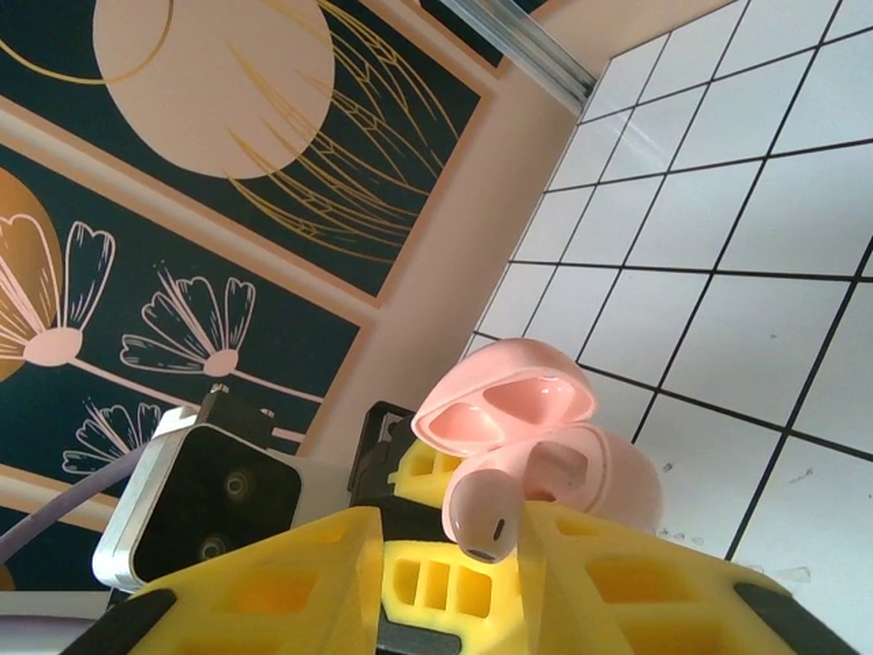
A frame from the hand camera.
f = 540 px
Input: Can you see if the salmon-pink charging case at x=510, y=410 is left of the fingertips?
A: No
B: Yes
Output: A
Input: how much further does the gripper need to advance to be level with the salmon-pink charging case
A: 2.9 cm
B: 1.5 cm
Output: A
Input: In the camera on the hand, the salmon-pink charging case is how much up or down from the gripper center line in cm?
Output: 0.6 cm up
Input: how far forward must the claw go to be level with the earbud
(Unit: cm)
Output: 1.2 cm
Input: How far laterally do the gripper fingers have to travel to be aligned with the earbud in cm?
Output: 0.8 cm right
